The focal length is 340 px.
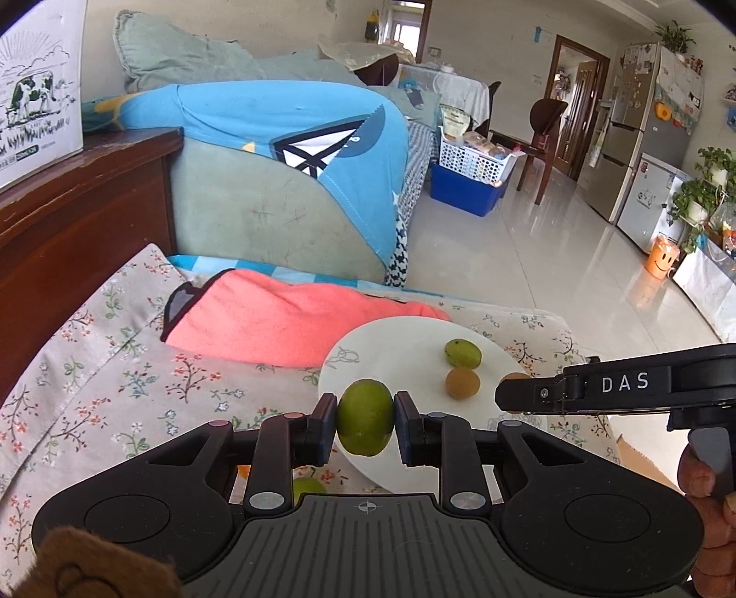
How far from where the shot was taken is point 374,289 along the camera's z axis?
431mm

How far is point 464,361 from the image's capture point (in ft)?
1.034

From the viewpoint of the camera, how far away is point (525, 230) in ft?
5.554

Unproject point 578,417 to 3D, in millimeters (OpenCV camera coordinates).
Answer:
(218, 103, 300)

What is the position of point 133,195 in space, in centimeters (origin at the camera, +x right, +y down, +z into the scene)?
(-28.3, -14.8, 32.2)

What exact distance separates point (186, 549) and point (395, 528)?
1.49 inches

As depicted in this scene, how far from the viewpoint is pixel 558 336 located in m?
0.402

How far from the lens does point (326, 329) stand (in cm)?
32.5

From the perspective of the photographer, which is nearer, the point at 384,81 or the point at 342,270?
the point at 342,270

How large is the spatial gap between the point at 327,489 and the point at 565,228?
7.403 feet

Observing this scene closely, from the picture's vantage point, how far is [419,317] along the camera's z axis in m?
0.362

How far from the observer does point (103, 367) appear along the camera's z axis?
262 millimetres

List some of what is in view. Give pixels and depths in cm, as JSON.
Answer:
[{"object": "green fruit", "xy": [365, 417], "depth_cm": 13.2}]

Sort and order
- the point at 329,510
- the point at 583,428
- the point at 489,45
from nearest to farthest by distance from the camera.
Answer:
the point at 329,510, the point at 583,428, the point at 489,45

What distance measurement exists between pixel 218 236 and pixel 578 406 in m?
0.467

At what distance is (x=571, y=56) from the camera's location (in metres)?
3.223

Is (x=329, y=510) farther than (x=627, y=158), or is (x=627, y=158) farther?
(x=627, y=158)

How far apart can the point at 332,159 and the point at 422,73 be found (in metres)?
2.191
